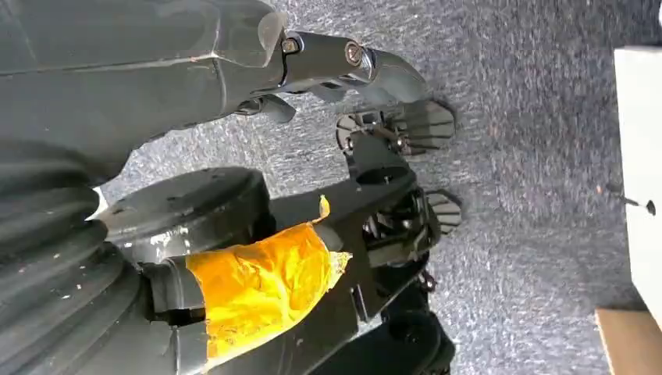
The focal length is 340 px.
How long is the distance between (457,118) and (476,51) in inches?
4.60

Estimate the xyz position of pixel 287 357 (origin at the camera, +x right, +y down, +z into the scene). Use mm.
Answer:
(-32, 111, 220)

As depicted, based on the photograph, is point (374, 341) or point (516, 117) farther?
point (516, 117)

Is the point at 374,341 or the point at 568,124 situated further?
the point at 568,124

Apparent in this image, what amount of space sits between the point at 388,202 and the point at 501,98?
0.424 metres

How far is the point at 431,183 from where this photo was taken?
2.244 feet

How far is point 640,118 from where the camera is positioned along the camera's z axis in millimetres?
445

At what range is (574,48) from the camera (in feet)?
1.658

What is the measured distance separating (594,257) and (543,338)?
0.225 meters

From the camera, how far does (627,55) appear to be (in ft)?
1.470

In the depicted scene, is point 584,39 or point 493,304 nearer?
point 584,39

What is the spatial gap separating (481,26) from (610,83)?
0.213 m

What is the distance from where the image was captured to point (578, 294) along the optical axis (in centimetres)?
64.6

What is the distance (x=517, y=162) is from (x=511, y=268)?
0.229 meters

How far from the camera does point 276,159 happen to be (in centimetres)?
81.8

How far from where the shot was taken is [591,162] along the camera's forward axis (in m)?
0.553

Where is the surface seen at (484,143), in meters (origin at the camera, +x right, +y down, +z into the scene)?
(0.271, -0.084, 0.612)

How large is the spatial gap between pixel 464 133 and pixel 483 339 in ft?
1.621

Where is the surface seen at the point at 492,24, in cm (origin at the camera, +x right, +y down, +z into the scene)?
(25.3, -26.7, 53.8)

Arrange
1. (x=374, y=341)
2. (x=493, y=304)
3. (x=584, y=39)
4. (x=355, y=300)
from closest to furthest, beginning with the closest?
(x=355, y=300) → (x=374, y=341) → (x=584, y=39) → (x=493, y=304)

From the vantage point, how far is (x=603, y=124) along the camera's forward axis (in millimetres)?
526

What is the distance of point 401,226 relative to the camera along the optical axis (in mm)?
277

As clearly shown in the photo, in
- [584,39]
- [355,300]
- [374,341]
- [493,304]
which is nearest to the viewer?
[355,300]
